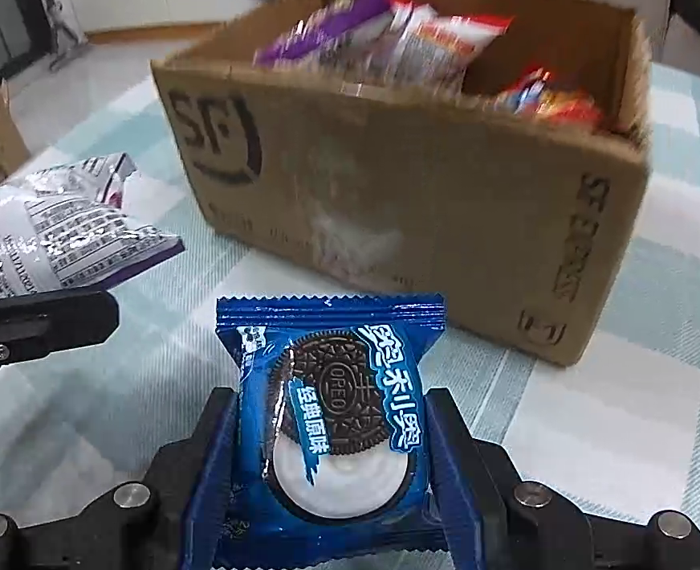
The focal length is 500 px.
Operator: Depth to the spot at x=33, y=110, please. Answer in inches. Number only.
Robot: 78.7
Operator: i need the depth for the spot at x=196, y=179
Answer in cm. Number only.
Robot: 26.3
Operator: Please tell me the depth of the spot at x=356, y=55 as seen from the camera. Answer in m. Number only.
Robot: 0.203
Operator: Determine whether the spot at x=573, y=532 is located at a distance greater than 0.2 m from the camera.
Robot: Nope.
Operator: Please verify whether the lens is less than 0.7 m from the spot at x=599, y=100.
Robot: Yep.
